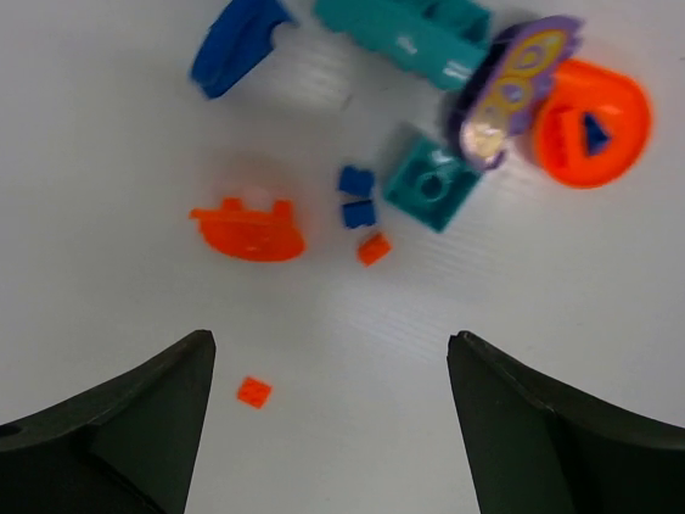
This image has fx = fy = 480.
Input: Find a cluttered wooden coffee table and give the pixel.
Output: I don't see the cluttered wooden coffee table anywhere in the frame.
